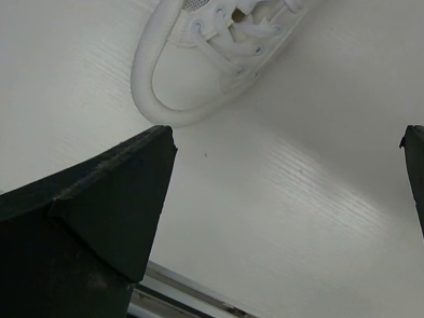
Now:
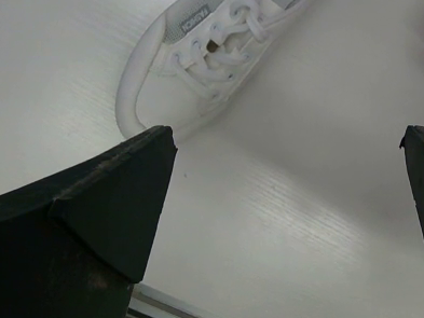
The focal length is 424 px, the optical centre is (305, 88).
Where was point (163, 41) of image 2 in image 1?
[183, 7]
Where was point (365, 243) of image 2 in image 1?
[396, 234]
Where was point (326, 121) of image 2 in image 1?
[361, 102]
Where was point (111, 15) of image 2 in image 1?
out of view
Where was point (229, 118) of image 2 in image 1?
[254, 94]
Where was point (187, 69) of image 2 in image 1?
[209, 41]
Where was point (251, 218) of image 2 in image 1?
[276, 202]
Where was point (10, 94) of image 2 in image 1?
[20, 60]
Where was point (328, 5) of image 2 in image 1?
out of view
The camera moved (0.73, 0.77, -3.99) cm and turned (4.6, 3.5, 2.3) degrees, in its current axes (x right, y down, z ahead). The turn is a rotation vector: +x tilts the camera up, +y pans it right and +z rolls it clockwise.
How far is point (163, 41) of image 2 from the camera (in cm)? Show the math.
In image 1: (183, 7)
Lens distortion: small
With the camera's turn undone = (183, 7) rotated by (-4.6, -3.5, -2.3) degrees = (154, 46)
Disparity in x = 154 - 163 = -9 px, too small to triangulate
Depth ≈ 32.4 cm
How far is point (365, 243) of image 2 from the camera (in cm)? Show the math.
In image 1: (396, 234)
Lens distortion: small
With the camera's turn undone = (396, 234) rotated by (-4.6, -3.5, -2.3) degrees = (378, 268)
Disparity in y = 268 - 243 = 25 px
Pixels from centre = 268 - 88 = 180 px
Depth = (focal length × move down - pixels from centre × move ahead) / disparity = (424 × 0.77 - 180 × (-3.99)) / 25 = (326.48 - (-718.2)) / 25 = 1044.68 / 25 = 41.8 cm
